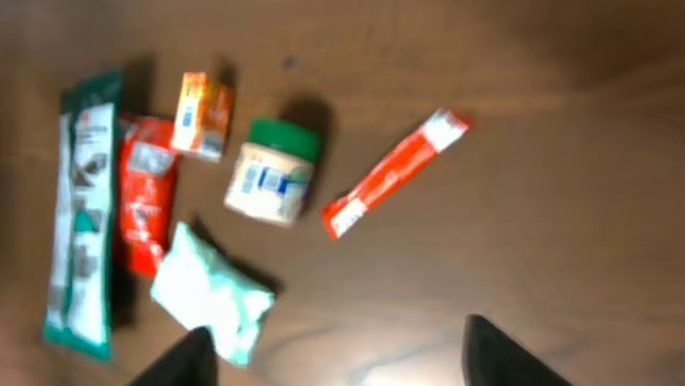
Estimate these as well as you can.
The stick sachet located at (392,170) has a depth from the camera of fifteen inches.
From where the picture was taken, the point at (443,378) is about fourteen inches away.
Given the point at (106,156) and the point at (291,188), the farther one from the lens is the point at (106,156).
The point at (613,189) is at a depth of thirteen inches.
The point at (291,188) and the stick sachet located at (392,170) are three inches apart.
